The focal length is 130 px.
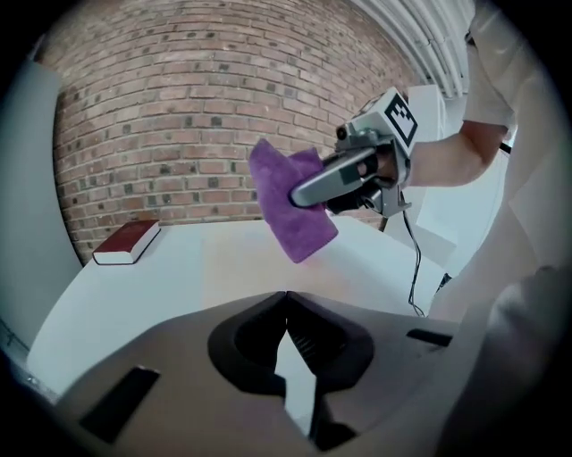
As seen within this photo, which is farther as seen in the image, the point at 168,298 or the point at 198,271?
the point at 198,271

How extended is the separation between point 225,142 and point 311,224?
1.713 ft

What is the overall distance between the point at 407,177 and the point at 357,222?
2.317 feet

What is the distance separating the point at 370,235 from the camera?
2.049ft

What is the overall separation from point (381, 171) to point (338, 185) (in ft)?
0.209

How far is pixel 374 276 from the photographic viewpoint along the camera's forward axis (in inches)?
13.86

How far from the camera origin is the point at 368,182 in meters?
0.160

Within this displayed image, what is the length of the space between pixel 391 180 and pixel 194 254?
0.472 meters

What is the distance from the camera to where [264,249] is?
43.0cm

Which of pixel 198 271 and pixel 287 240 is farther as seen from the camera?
pixel 198 271

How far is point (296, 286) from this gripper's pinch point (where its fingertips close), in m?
0.214

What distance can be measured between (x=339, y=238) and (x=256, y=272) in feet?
1.243

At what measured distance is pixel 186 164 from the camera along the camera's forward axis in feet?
1.399

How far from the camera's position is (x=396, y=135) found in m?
0.104

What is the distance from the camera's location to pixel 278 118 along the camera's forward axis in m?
0.492

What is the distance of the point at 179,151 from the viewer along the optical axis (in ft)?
1.293

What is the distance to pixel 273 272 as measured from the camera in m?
0.338

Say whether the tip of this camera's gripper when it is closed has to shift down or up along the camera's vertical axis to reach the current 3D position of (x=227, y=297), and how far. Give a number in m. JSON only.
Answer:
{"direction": "down", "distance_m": 0.092}

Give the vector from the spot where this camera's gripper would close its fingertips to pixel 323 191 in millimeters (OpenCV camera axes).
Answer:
(30, -91, 27)

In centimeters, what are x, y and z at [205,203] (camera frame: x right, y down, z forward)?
(-34.7, -9.7, 51.7)

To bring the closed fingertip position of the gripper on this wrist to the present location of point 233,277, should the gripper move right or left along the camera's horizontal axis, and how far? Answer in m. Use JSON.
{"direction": "left", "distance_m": 0.136}

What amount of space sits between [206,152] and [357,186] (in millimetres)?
552

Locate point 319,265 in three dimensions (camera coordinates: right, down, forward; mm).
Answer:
(94, 114, 384)

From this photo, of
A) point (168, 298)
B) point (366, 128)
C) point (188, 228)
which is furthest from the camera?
point (188, 228)

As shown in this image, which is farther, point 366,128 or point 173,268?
point 173,268

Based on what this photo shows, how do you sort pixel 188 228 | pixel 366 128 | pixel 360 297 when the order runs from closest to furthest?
pixel 366 128
pixel 360 297
pixel 188 228

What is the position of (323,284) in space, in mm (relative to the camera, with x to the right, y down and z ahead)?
(89, 144, 317)
